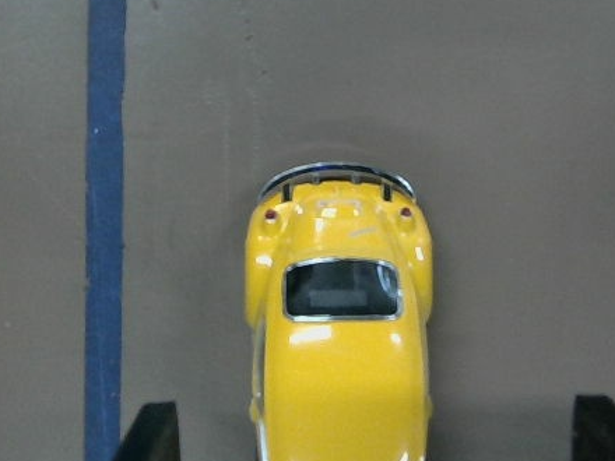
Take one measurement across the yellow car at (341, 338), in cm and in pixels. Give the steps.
Real span ≈ 4.1 cm
Edges: (255, 339), (425, 338)
Apparent span = sqrt((425 - 255)^2 + (339 - 338)^2) = 170 px
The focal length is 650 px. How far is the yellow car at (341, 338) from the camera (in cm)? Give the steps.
Depth = focal length * real span / apparent span = 650 * 4.1 / 170 = 15.7 cm
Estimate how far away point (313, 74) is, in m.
0.176
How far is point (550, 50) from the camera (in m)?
0.177
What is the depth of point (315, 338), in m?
0.146
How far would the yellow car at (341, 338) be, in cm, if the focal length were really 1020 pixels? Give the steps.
Depth = focal length * real span / apparent span = 1020 * 4.1 / 170 = 24.6 cm
